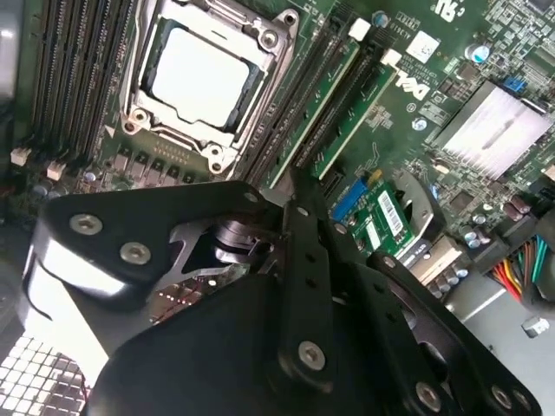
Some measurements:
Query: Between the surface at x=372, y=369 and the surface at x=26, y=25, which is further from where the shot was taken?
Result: The surface at x=26, y=25
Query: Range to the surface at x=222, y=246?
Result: Around 11.2 cm
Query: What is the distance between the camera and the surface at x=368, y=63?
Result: Around 17.7 cm
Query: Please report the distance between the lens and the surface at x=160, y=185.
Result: Around 22.1 cm
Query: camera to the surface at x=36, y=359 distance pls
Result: Around 35.8 cm
